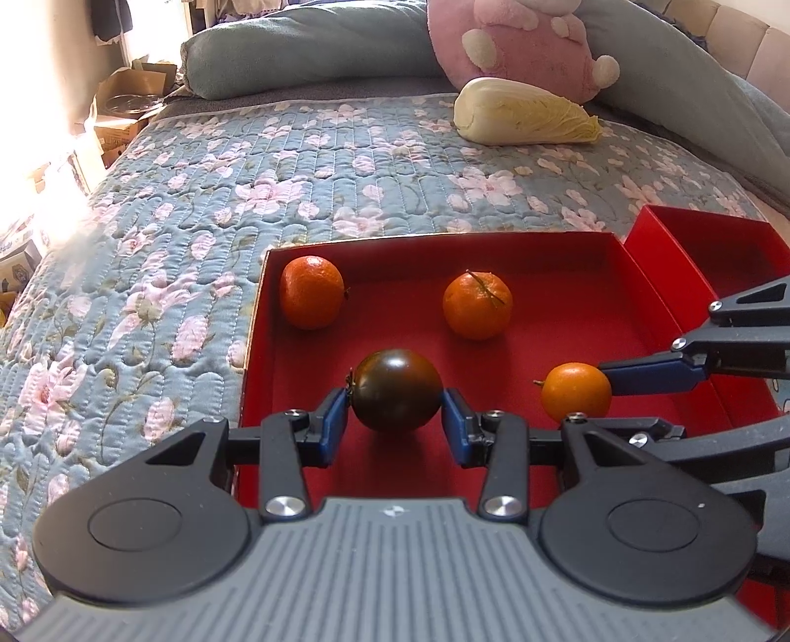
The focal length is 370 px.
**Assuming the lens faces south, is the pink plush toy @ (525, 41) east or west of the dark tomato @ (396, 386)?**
West

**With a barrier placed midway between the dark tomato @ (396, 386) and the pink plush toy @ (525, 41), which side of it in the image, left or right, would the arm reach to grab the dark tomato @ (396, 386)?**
Left

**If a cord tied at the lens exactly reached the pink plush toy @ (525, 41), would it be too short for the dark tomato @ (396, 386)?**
No

